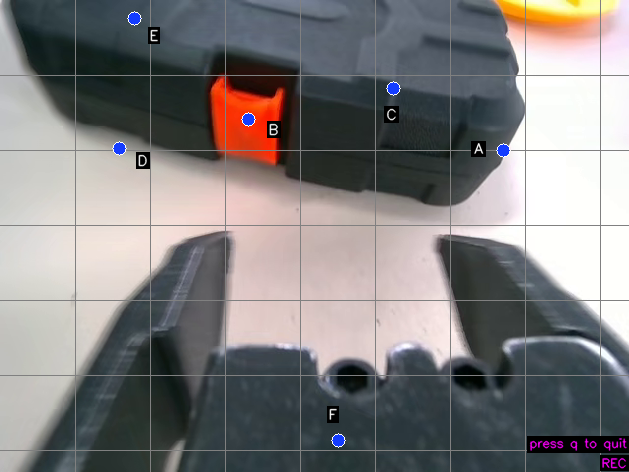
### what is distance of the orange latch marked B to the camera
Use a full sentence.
From the lens, the orange latch marked B is about 16.3 centimetres away.

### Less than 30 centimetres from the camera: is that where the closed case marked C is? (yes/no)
yes

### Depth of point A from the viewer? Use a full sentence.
The camera is separated from point A by 17.4 centimetres.

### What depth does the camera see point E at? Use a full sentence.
The camera's distance to point E comes out to 16.1 centimetres.

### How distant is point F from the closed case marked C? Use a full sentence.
From the closed case marked C to point F it is 14.1 centimetres.

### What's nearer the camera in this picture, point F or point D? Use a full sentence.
Between point F and point D, the lens is nearest to point F.

